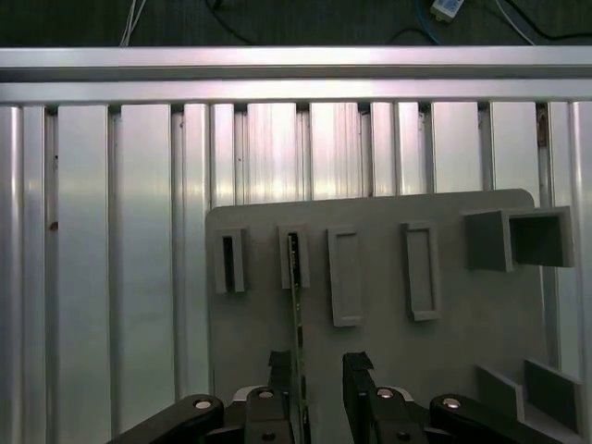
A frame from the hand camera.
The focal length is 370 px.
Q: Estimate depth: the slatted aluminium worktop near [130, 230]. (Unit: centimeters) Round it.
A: 23cm
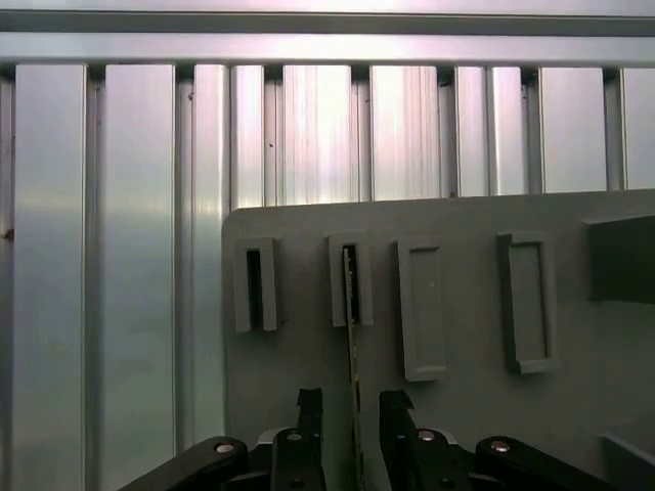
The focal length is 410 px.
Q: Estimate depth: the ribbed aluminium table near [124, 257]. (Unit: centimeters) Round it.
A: 18cm
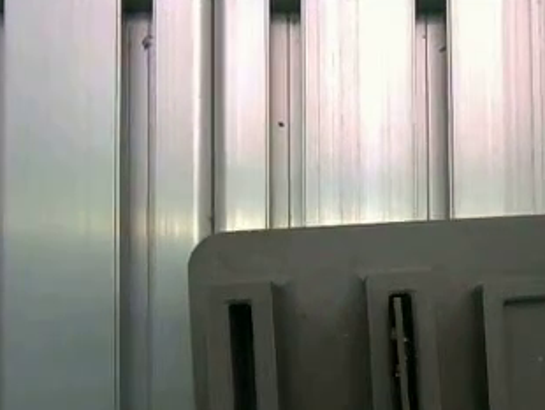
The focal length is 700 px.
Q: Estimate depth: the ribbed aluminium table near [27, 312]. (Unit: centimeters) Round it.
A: 19cm
